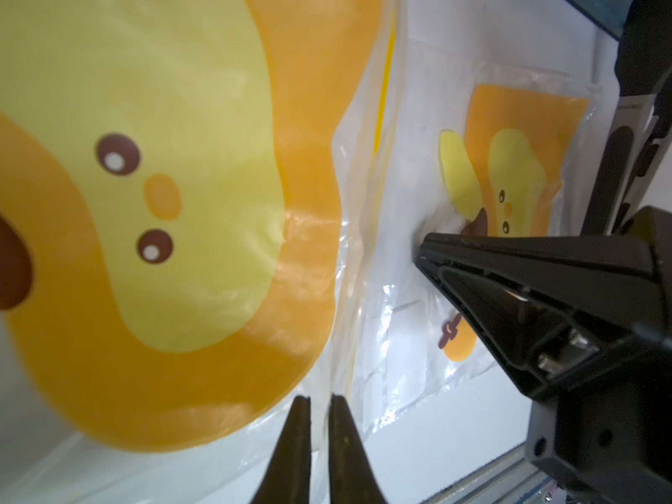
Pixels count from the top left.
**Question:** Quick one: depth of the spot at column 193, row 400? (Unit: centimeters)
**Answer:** 9.9 cm.

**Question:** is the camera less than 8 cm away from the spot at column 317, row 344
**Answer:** No.

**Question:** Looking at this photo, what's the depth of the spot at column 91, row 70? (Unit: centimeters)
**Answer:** 6.8 cm.

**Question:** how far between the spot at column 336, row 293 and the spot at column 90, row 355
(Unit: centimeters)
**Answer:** 8.7 cm.

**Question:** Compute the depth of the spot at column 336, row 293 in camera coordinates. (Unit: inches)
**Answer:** 5.0 in.

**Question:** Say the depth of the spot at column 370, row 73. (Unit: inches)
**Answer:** 4.3 in.

